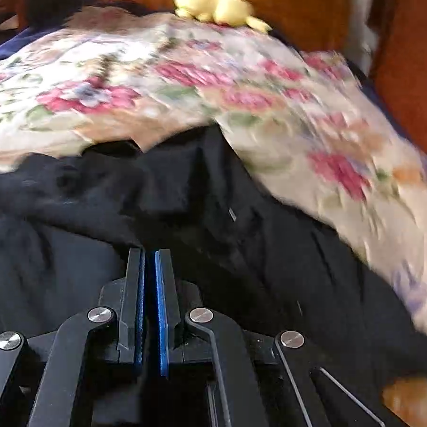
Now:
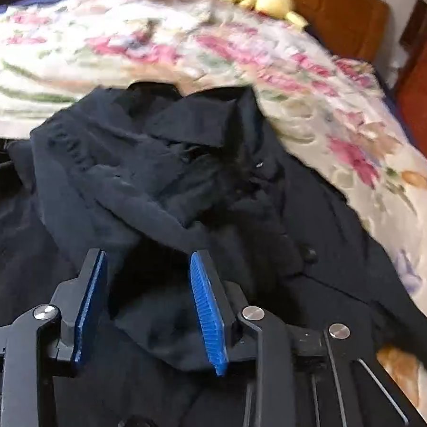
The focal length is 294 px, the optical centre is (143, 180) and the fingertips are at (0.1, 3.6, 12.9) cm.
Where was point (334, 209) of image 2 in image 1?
[322, 250]
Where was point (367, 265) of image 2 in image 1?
[364, 305]
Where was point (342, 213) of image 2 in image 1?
[331, 252]
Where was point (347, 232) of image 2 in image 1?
[338, 273]
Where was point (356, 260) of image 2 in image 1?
[352, 303]
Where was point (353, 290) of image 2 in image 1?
[350, 342]
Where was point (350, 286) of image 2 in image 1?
[347, 337]
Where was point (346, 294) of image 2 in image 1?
[342, 348]
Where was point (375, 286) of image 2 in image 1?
[373, 326]
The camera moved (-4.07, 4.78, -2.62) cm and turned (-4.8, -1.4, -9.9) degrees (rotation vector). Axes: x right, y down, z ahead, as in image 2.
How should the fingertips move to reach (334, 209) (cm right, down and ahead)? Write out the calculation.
In image 1: (322, 250)
Lens distortion: too large to triangulate
Estimated depth ≈ 27.8 cm
Right of the camera ≈ 21.5 cm
Down from the camera ≈ 3.3 cm
From the fingertips = (right, down, depth) − fingertips = (21.5, 3.3, 27.8) − (0.1, 3.6, 12.9) = (21.4, -0.3, 14.9) cm
Is that point where the fingertips would close? no
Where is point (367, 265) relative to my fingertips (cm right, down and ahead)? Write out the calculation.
In image 1: (364, 305)
Lens distortion: too large to triangulate
Estimated depth ≈ 22.7 cm
Right of the camera ≈ 23.1 cm
Down from the camera ≈ 8.7 cm
From the fingertips = (right, down, depth) − fingertips = (23.1, 8.7, 22.7) − (0.1, 3.6, 12.9) = (23.0, 5.1, 9.8) cm
Is that point where the fingertips would close? no
